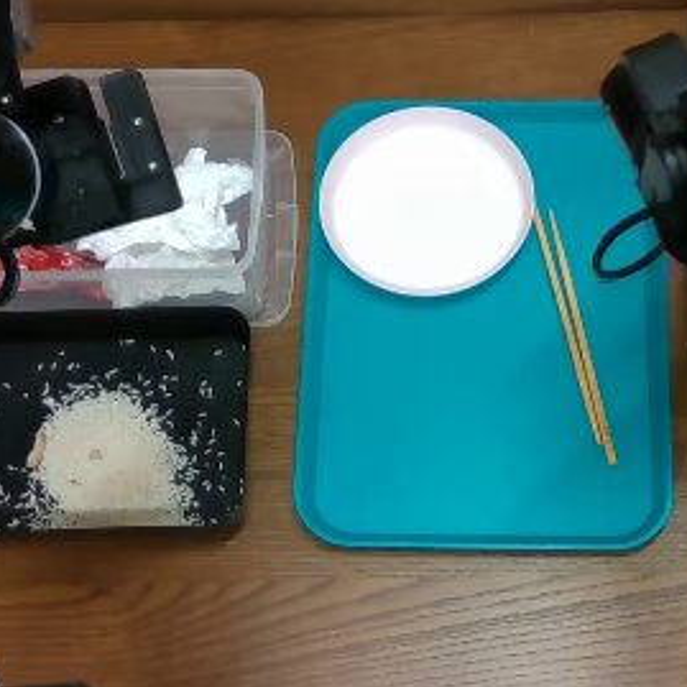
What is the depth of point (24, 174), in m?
0.49
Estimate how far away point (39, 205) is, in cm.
51.4
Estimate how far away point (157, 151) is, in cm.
54.1
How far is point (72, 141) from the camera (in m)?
0.52
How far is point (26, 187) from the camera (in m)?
0.50
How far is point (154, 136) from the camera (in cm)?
54.0
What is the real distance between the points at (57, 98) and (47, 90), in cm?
0.6
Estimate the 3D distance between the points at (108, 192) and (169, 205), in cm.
3.0
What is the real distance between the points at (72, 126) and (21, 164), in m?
0.04
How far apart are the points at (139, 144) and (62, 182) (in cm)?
4.0
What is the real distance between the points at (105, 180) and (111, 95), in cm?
4.9
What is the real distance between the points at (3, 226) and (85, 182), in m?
0.04
